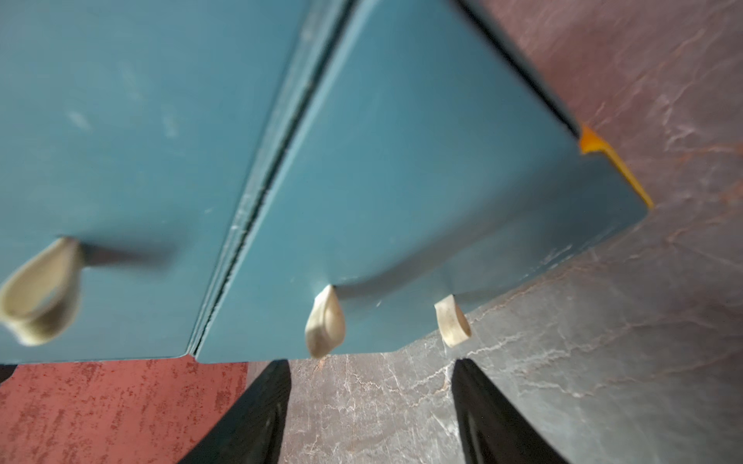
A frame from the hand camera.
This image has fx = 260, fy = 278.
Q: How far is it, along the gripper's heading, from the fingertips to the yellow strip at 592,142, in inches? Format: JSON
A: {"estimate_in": 0.3}
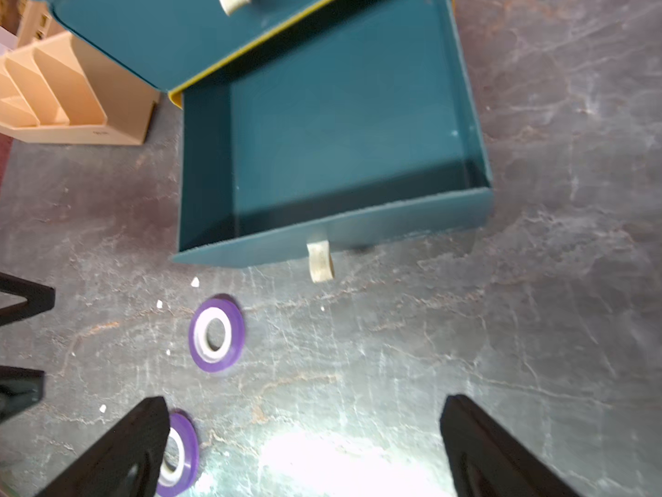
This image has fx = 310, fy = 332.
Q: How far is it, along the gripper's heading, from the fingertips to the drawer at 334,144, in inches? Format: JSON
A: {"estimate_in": 6.9}
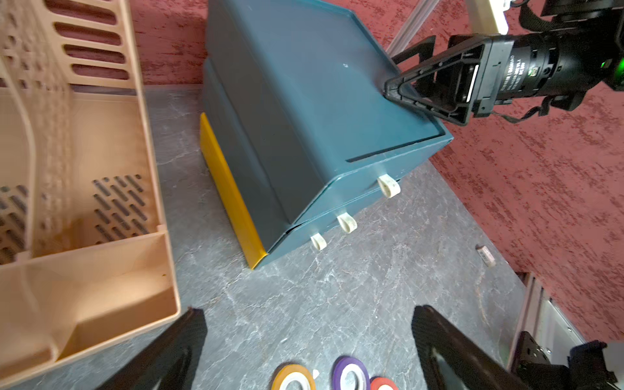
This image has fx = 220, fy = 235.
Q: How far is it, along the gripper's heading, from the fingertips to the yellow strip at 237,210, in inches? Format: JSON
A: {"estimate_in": 6.9}
